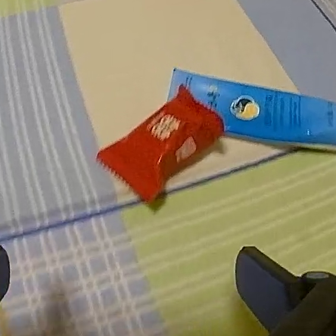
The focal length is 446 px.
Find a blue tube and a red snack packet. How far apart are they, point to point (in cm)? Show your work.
Blue tube: pixel (279, 115), depth ≈ 26.8 cm
Red snack packet: pixel (162, 152), depth ≈ 23.2 cm
Difference in the image plane ≈ 8.0 cm
Depth difference = 26.8 − 23.2 = 3.6 cm
Straight-line distance = √(difference in the image plane² + depth difference²) = √(8.0² + 3.6²) = 8.8 cm
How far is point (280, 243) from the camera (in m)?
0.232
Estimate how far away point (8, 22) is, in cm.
31.7
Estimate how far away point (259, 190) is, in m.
0.250
